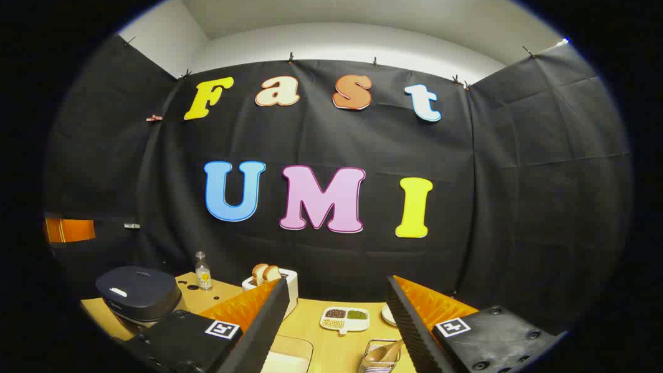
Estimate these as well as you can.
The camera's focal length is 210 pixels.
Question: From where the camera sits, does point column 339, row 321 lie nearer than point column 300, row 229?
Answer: Yes.

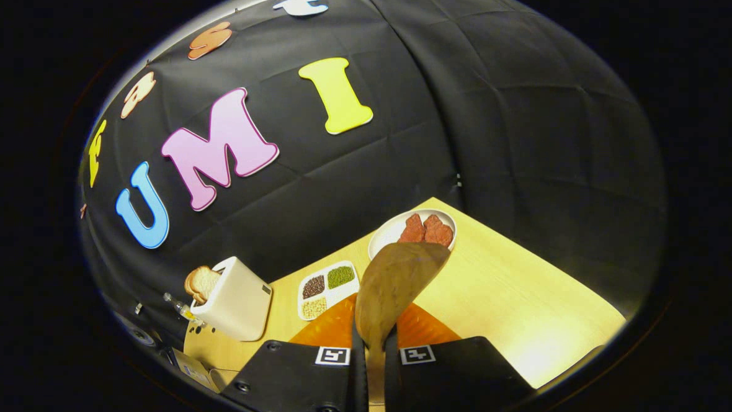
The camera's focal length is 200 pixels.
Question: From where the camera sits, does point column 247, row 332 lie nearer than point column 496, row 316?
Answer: No.

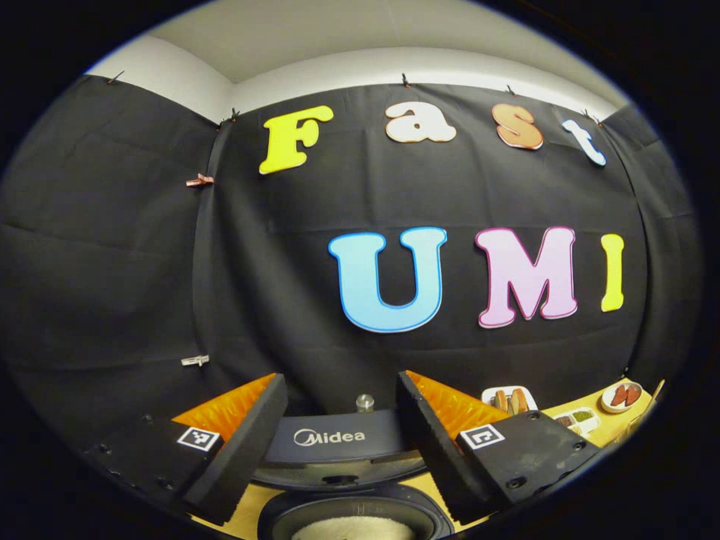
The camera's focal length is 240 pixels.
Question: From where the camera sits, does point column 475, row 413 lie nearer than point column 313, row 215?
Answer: Yes.

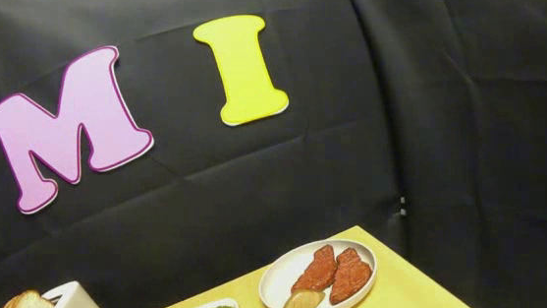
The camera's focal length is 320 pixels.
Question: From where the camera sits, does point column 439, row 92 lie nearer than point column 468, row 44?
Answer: No.

